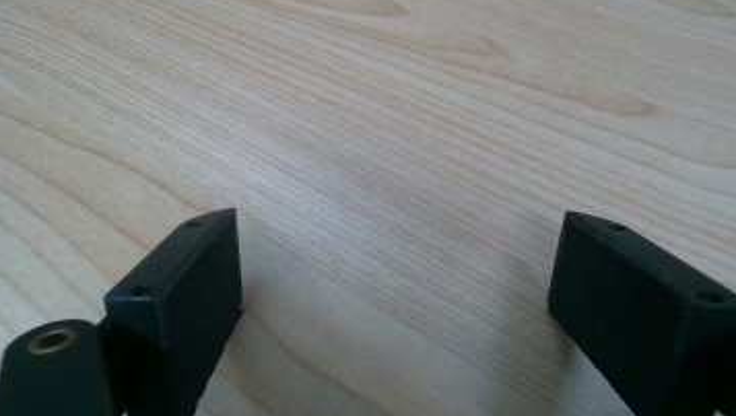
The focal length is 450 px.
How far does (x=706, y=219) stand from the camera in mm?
117

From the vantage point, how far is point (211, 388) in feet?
0.30

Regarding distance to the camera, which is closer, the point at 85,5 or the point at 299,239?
the point at 299,239

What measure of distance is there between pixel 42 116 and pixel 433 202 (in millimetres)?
116

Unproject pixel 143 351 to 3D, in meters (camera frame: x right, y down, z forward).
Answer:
(-0.031, 0.020, 0.060)

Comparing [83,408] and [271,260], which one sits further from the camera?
[271,260]

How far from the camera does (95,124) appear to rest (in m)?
0.13

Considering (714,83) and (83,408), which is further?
(714,83)

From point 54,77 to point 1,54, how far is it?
2.3 centimetres

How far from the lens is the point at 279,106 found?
0.13 metres

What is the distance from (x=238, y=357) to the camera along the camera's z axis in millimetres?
96

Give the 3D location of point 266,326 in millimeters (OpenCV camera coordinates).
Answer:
(-23, 27, 100)

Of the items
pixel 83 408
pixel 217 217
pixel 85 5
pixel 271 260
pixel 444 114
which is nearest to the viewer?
pixel 83 408

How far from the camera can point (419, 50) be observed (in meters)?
0.14

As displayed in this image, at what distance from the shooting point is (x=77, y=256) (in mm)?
107

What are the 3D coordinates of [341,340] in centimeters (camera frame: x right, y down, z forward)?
(-0.6, 3.0, 9.9)

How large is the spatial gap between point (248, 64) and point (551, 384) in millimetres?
121

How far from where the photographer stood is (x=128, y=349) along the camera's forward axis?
0.197ft

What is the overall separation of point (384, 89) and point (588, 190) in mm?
64

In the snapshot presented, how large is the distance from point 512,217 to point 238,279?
0.07 meters

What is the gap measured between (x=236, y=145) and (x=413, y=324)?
69mm

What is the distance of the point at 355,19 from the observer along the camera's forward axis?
15.2 centimetres

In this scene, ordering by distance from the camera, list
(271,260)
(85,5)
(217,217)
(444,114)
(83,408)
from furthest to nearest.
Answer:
(85,5) > (444,114) > (271,260) > (217,217) > (83,408)
